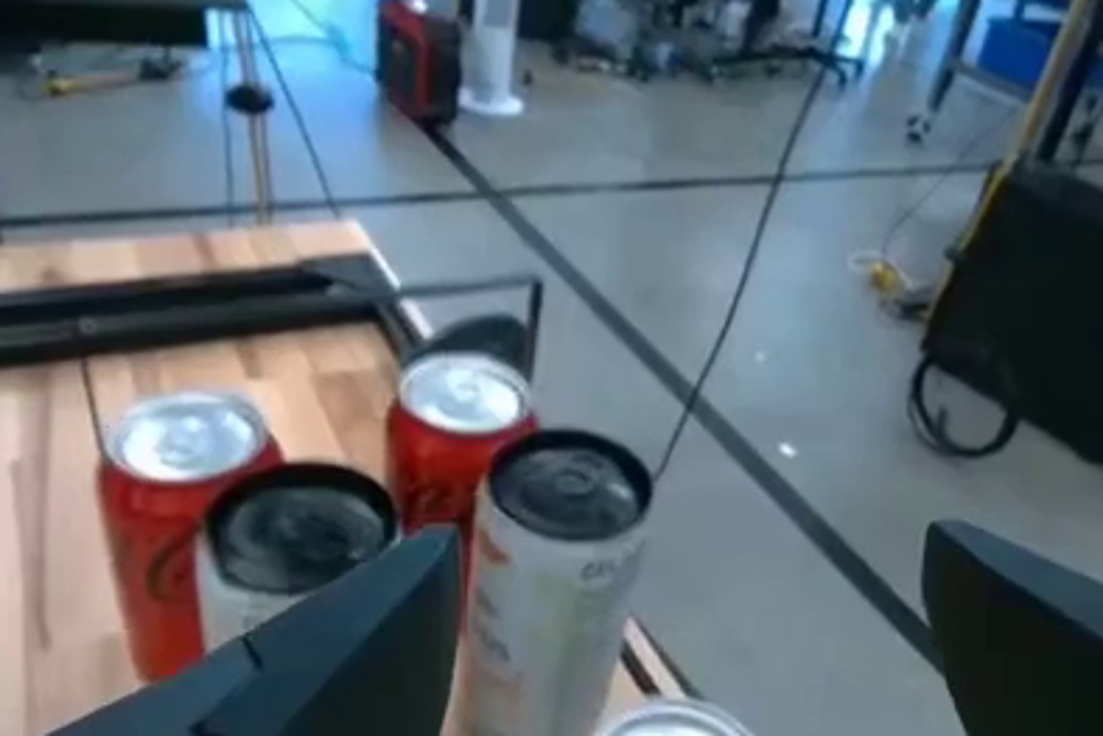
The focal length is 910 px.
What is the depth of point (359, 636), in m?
0.075
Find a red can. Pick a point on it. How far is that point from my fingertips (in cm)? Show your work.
Where the fingertips would meet: pixel (706, 555), depth ~ 10.9 cm
Red can: pixel (191, 440), depth ~ 33.0 cm
Forward = object depth - fingertip depth = 33.0 - 10.9 = 22.1 cm
Right of the fingertips ~ -16.5 cm
Down from the fingertips ~ -0.4 cm
Straight-line distance = sqrt(forward**2 + right**2 + down**2) = sqrt(22.1**2 + (-16.5)**2 + (-0.4)**2) = 27.6 cm
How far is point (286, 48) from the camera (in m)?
4.089
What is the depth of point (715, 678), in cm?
157.4
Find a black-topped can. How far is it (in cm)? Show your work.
Location: (298, 524)
Edges: (197, 584), (373, 480)
Apparent size = sqrt((373 - 197)**2 + (584 - 480)**2) = 204 px
True size ~ 5.7 cm
Distance = focal length * true size / apparent size = 910 * 5.7 / 204 = 25.4 cm
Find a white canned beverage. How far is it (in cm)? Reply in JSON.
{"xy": [564, 491], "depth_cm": 29.4}
